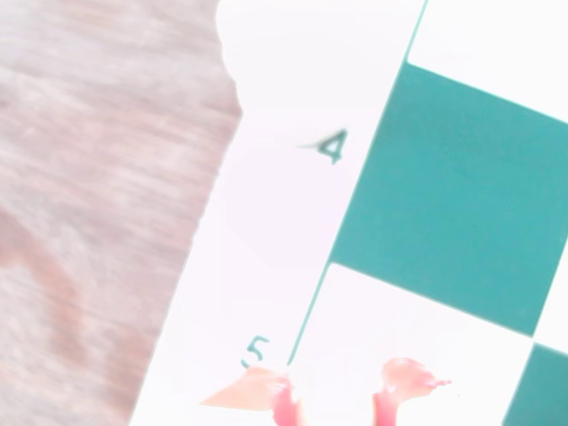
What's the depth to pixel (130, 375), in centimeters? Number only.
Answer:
13.6
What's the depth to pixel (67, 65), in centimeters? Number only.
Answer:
14.6
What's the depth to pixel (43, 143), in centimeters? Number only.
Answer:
14.5
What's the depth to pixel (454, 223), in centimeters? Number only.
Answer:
12.9
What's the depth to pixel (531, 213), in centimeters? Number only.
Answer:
12.7
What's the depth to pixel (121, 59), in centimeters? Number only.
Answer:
14.4
